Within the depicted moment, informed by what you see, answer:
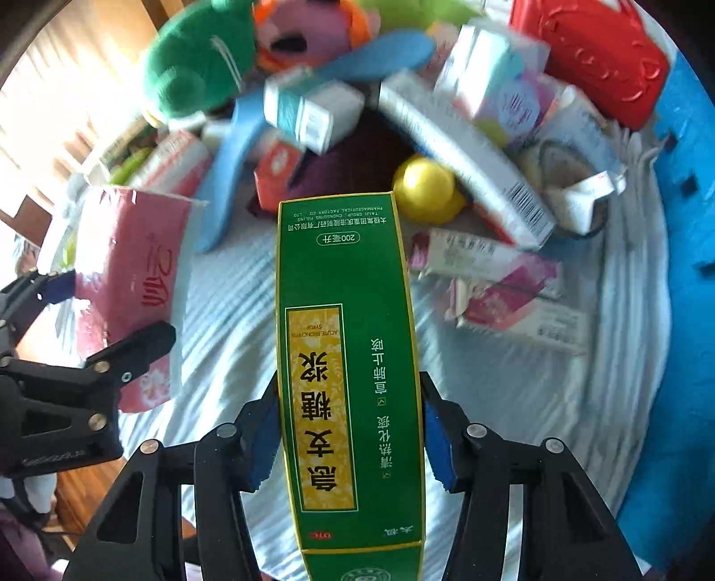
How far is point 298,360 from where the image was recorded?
3.67 inches

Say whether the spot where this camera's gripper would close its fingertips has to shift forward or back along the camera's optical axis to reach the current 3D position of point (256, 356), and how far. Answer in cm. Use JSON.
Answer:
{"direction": "forward", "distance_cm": 4.6}

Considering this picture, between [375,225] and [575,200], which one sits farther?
[575,200]

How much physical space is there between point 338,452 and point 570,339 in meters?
0.172

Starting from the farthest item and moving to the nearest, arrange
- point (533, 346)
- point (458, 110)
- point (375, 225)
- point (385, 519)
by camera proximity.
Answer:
1. point (533, 346)
2. point (458, 110)
3. point (375, 225)
4. point (385, 519)

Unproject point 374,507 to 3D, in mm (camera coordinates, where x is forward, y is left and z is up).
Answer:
(77, -7, -72)

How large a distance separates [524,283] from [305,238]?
145 mm

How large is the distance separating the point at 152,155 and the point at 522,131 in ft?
1.093

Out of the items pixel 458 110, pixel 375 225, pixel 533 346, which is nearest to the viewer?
pixel 375 225

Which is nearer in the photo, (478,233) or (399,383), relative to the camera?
(399,383)

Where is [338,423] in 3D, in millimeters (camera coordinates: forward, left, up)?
(87, 5, -41)

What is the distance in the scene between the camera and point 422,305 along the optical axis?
0.171 m

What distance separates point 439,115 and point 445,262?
0.301 ft

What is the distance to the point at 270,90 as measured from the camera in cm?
13.2

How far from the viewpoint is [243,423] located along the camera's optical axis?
76mm

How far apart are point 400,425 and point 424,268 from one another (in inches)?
4.24

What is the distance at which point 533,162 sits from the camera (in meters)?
0.138

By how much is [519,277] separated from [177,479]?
8.08 inches

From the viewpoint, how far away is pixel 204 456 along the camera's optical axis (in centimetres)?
5.9

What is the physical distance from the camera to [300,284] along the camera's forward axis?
0.326 ft

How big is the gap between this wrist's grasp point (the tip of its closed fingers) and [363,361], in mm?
40

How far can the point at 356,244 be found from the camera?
10.3 centimetres

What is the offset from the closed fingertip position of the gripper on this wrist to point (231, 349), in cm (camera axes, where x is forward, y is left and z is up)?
(4.9, 8.8, 0.4)

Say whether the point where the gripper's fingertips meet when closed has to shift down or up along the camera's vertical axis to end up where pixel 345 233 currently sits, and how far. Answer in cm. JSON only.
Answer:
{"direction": "up", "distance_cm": 6.3}

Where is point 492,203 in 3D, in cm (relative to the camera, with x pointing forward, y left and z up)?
(13.5, -7.8, 5.7)

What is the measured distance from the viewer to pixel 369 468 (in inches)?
3.22

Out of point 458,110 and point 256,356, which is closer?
point 458,110
